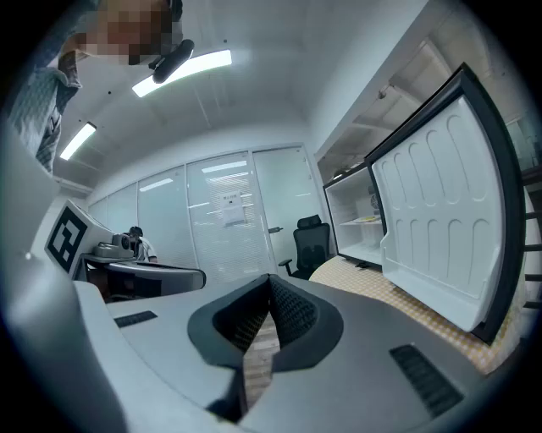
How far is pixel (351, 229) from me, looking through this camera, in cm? 74.4
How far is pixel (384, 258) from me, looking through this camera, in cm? 33.0
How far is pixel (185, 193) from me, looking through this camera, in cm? 180.8
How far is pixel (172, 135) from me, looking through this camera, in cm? 188.1
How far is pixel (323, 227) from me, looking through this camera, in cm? 160.7
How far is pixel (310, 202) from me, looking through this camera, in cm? 200.6
